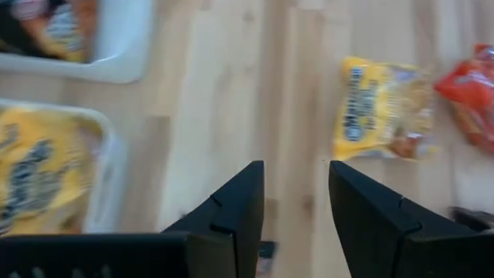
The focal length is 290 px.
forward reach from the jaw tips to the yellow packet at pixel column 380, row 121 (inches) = 9
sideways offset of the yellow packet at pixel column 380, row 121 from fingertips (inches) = right by 5
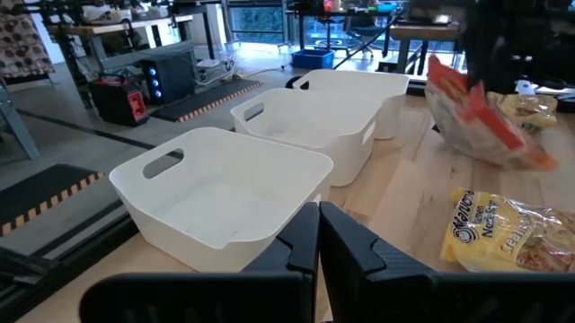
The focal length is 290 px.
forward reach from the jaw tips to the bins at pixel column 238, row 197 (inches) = 9
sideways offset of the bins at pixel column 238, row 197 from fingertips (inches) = left by 3
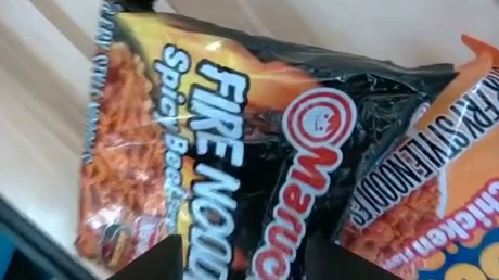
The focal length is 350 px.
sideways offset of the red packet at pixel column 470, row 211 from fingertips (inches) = right by 3
